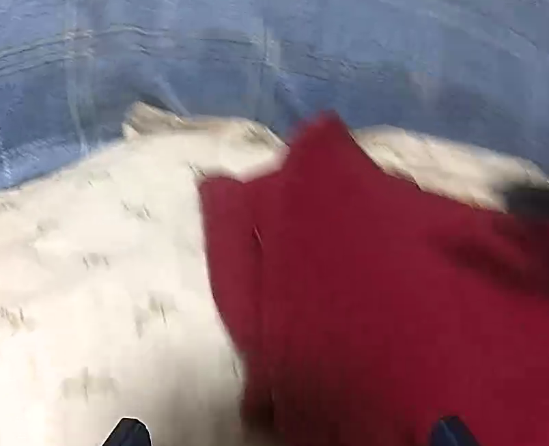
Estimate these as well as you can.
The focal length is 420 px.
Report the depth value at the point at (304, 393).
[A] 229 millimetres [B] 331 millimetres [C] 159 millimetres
[C]

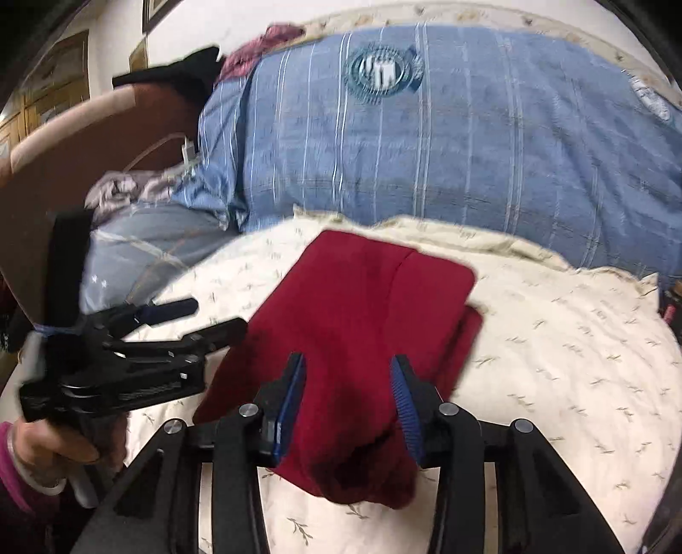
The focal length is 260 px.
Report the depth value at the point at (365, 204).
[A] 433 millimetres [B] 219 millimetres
[A]

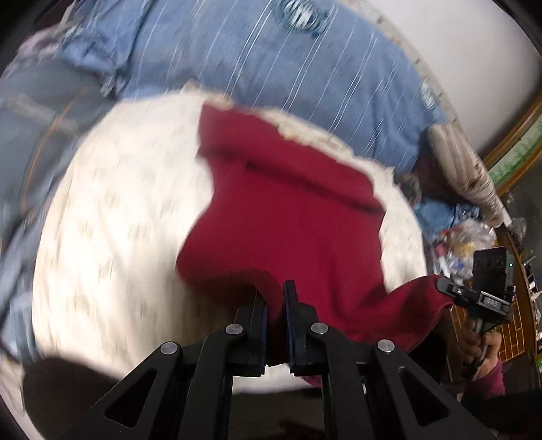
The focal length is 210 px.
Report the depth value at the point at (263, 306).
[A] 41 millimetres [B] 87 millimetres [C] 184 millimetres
[B]

